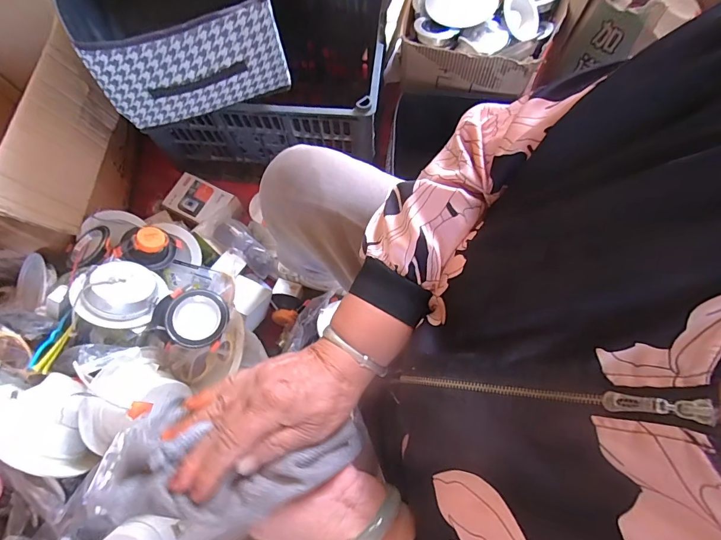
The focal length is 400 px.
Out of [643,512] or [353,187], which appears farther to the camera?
[353,187]

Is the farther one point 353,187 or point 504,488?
point 353,187

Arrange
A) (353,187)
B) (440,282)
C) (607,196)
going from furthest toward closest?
(353,187), (440,282), (607,196)

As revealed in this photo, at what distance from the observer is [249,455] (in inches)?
10.77

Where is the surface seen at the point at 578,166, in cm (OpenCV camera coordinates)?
(13.0, -6.2, 23.9)

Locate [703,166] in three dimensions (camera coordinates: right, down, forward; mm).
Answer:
(148, -45, 174)

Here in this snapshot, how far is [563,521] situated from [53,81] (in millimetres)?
923

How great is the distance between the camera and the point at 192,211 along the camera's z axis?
0.90 m

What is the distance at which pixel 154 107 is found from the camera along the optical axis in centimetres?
68.1

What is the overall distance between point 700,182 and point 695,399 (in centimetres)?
9.1

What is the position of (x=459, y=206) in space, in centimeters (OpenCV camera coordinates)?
(7.8, -5.0, 31.6)

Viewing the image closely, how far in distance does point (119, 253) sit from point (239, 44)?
0.43m

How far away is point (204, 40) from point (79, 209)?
388 mm

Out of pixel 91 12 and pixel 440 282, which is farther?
pixel 91 12

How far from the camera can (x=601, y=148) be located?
8.86 inches

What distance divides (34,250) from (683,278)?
92.7 cm

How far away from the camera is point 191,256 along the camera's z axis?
31.74 inches

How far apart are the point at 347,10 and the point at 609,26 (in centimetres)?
54.8

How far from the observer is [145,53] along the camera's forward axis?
0.57 m

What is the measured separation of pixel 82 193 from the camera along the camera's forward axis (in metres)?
0.74

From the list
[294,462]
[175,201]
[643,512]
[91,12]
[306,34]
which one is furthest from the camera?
[306,34]

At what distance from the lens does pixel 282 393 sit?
28.3cm

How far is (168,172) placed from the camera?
3.218 ft
